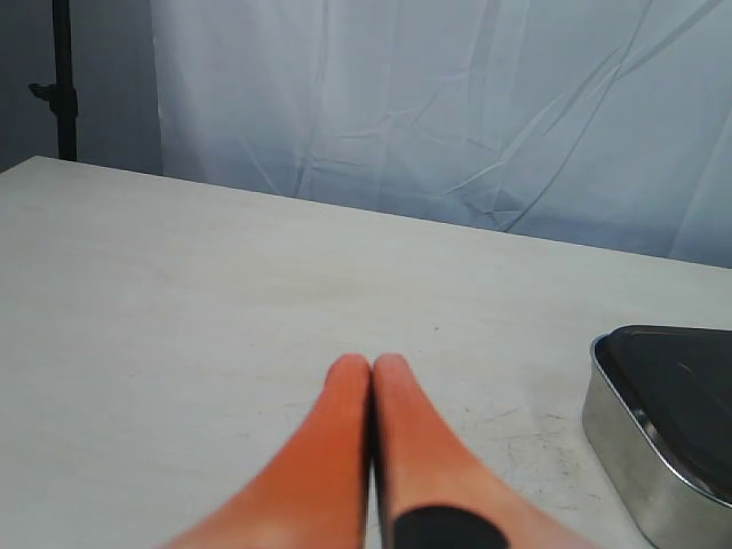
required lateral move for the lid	right
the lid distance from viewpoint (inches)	14
